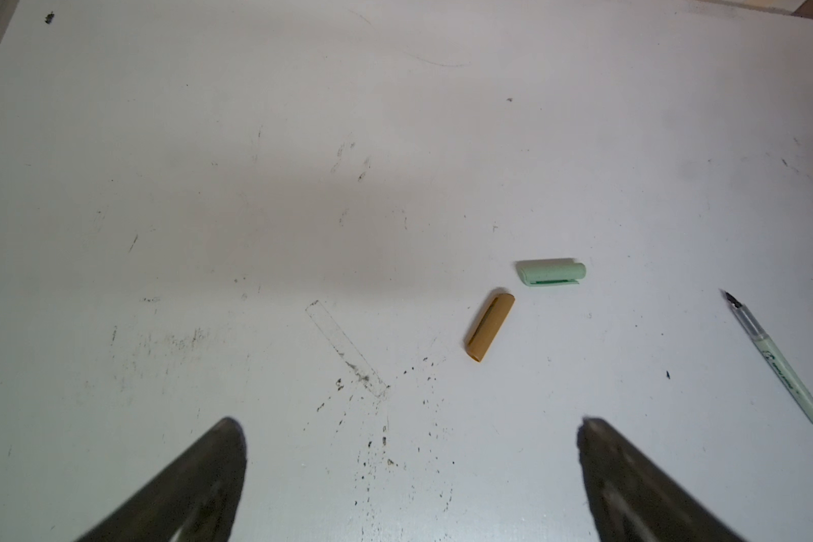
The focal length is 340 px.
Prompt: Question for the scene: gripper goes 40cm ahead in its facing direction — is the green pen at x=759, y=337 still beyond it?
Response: no

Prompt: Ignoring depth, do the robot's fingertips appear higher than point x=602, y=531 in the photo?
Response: yes

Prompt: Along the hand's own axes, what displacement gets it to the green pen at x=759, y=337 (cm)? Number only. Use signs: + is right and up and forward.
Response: [31.2, -11.9, 17.2]

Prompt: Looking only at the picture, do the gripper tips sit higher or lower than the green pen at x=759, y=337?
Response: lower

